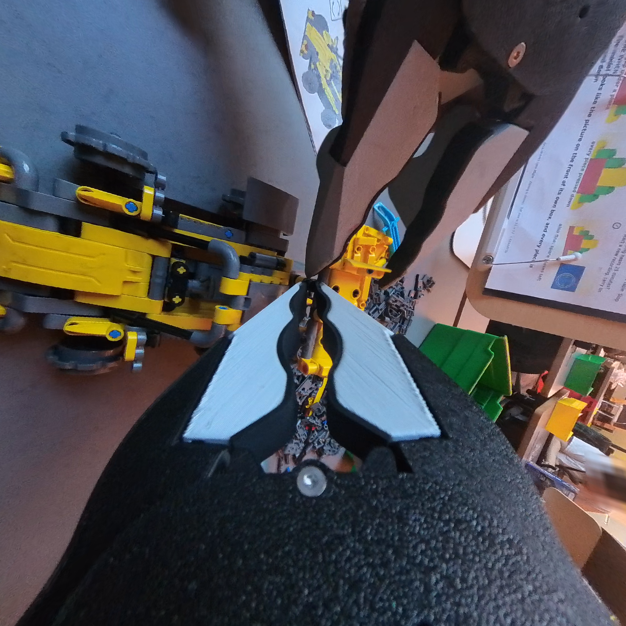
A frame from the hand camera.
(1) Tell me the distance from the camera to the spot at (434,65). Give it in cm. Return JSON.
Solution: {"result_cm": 8.8}
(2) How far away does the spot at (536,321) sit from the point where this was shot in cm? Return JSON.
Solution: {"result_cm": 34.1}
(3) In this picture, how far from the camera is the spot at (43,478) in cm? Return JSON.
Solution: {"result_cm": 18.3}
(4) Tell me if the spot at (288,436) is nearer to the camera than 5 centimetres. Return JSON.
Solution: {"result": false}
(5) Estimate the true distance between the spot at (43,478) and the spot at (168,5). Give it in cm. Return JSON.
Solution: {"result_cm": 31.2}
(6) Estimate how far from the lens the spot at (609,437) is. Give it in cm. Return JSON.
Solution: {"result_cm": 395.5}
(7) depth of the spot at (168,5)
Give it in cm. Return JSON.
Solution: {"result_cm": 15.0}
